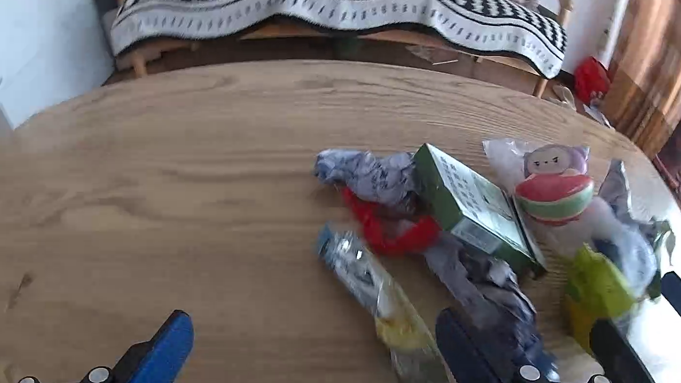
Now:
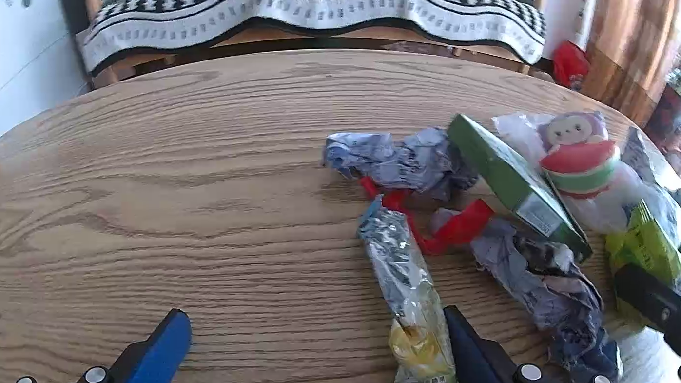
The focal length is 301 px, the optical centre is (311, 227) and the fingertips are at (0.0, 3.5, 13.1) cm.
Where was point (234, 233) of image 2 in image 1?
[238, 225]
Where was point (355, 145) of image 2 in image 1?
[343, 160]
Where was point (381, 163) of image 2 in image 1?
[359, 178]
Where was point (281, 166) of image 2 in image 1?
[283, 171]
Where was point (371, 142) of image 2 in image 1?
[356, 158]
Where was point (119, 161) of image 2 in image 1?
[141, 154]
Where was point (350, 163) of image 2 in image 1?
[336, 176]
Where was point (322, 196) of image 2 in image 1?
[314, 200]
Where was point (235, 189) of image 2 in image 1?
[242, 188]
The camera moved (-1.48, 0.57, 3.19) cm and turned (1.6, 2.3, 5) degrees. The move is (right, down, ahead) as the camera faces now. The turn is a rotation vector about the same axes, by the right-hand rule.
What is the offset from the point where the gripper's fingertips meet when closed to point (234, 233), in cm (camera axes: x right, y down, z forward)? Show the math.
Same point in image 1: (238, 225)
Lens distortion: too large to triangulate
Depth ≈ 14.3 cm
Right of the camera = (x − centre x) × depth ÷ focal length = (234 − 311) × 14.3 ÷ 301 = -3.7 cm
Down from the camera = (y − centre y) × depth ÷ focal length = (233 − 227) × 14.3 ÷ 301 = 0.3 cm
From the fingertips = (right, down, depth) − fingertips = (-3.7, 0.3, 14.3) − (0.0, 3.5, 13.1) = (-3.7, -3.2, 1.2) cm
Between the fingers? no
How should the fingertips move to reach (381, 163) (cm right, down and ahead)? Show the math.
Same point in image 1: (359, 178)
Lens distortion: small
Corrected for the turn = (359, 178) rotated by (-1.6, -2.3, -5) degrees = (342, 183)
Shift in x = 342 − 381 = -39 px
Pixels from centre = 342 − 311 = 31 px
Depth = (focal length × move right − pixels from centre × move ahead) ÷ shift = (301 × (-1.48) − 31 × 3.19) ÷ (-39) = (-445.48 − 98.89) ÷ (-39) = -544.37 ÷ (-39) = 14.0 cm
Right of the camera ≈ 3.3 cm
Down from the camera ≈ -3.1 cm
From the fingertips = (right, down, depth) − fingertips = (3.3, -3.1, 14.0) − (0.0, 3.5, 13.1) = (3.3, -6.6, 0.9) cm
Between the fingers? no
